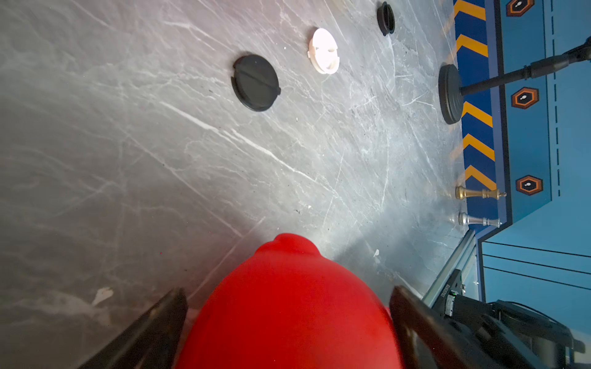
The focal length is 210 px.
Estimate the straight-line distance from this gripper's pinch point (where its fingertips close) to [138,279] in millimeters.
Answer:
76

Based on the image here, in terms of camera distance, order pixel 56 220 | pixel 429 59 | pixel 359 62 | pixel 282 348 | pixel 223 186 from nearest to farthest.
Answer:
pixel 282 348 < pixel 56 220 < pixel 223 186 < pixel 359 62 < pixel 429 59

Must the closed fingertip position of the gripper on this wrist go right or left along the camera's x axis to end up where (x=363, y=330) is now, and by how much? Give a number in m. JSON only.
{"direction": "right", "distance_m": 0.025}

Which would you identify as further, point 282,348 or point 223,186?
point 223,186

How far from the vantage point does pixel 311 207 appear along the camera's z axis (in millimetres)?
181

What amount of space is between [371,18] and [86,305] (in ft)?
1.13

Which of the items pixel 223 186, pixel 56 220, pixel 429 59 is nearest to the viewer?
pixel 56 220

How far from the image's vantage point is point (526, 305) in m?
0.55

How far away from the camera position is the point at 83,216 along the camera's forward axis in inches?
3.59

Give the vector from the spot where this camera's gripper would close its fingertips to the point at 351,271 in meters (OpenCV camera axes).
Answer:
(0.066, 0.039, 0.123)

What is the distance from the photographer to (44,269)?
0.275 feet

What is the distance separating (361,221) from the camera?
9.04 inches

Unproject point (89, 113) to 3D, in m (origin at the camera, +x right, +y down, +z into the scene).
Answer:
(-0.090, -0.029, 0.093)

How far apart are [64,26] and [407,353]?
19.3 centimetres

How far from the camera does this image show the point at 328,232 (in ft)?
0.64

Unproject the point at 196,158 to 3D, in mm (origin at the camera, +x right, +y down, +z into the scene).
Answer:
(-54, -13, 121)

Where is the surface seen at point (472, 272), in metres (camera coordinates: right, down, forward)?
(0.516, 0.241, 0.579)

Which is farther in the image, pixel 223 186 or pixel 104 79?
pixel 223 186

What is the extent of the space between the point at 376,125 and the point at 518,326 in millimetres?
346

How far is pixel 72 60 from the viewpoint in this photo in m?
0.09

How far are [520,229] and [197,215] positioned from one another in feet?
2.56

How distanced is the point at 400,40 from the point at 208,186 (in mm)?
341

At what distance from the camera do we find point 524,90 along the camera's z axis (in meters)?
0.49

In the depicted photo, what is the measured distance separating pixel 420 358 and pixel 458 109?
0.51 meters

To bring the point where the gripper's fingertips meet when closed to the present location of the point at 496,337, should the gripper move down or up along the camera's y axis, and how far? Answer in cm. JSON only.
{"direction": "down", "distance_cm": 6.9}

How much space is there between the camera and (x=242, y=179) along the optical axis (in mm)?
140

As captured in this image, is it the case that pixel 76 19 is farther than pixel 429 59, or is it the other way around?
pixel 429 59
